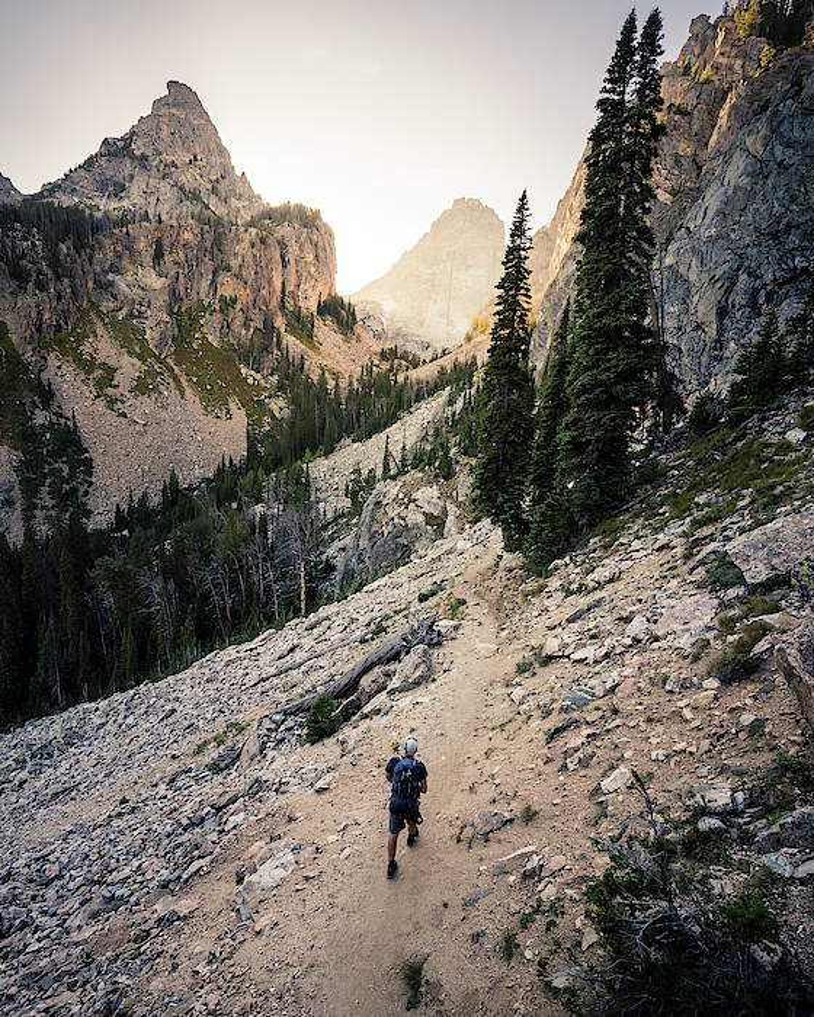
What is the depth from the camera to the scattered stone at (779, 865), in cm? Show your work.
Opposite edges: (762, 855), (794, 872)
Physical span parallel to the image plane ~ 30.9 cm
Span in pixels = sqrt((794 - 762)**2 + (872 - 855)**2) = 36 px
Focal length ~ 440 px
Depth = focal length * physical span / span in pixels = 440 * 30.9 / 36 = 377.7 cm
